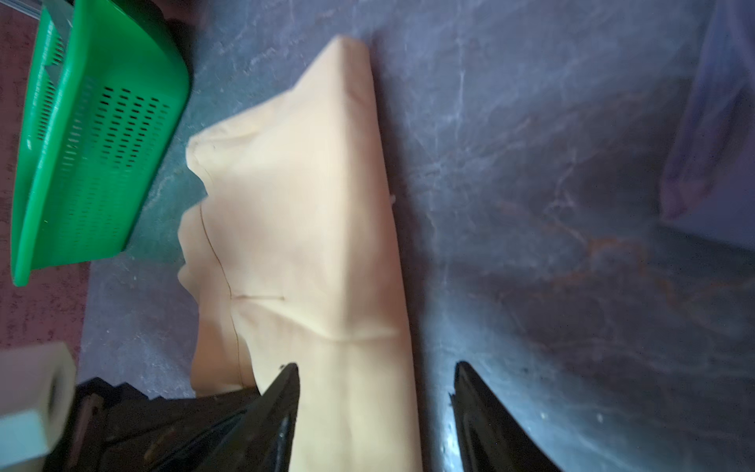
Shift the hand to face the bright green perforated basket @ 94,143: how much over and up or down? Report lengths in cm. A rough figure will do. Use signs: + is right and up. (-29, +4)
What's the approach distance from the fingertips to the bright green perforated basket @ 94,143? Report lengths in cm. A rough figure will do. 22
